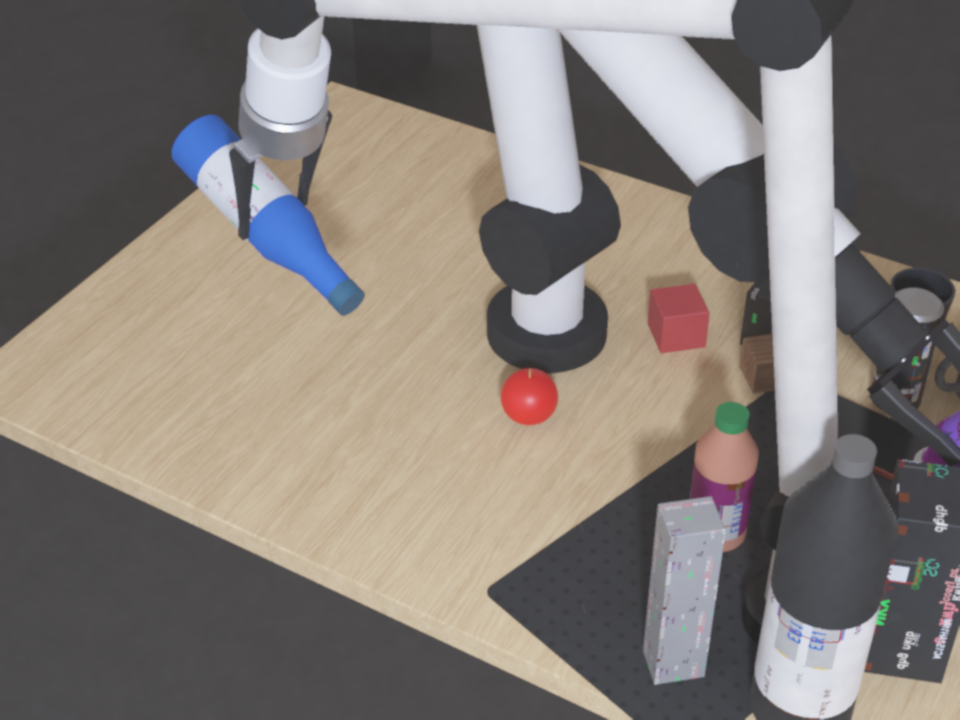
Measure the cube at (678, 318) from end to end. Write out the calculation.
Actual size ≈ 7.1 cm
Edges: (674, 286), (682, 350)
Size in pixels = √((682 − 674)² + (350 − 286)²) = 64 px
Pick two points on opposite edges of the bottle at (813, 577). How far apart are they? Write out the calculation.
Actual size ≈ 8.6 cm
Edges: (772, 570), (883, 591)
Size in pixels = √((883 − 772)² + (591 − 570)²) = 113 px
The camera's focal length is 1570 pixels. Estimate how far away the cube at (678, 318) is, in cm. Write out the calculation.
Depth = focal length × actual size / size in pixels = 1570 × 7.1 / 64 = 174.2 cm
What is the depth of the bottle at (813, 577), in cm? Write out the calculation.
Depth = focal length × actual size / size in pixels = 1570 × 8.6 / 113 = 119.5 cm
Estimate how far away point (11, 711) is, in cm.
213.8
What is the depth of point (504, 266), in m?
1.636
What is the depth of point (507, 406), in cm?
160.6
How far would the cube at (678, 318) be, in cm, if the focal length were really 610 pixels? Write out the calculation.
Depth = focal length × actual size / size in pixels = 610 × 7.1 / 64 = 67.7 cm
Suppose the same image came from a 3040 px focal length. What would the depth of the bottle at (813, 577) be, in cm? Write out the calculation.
Depth = focal length × actual size / size in pixels = 3040 × 8.6 / 113 = 231.4 cm
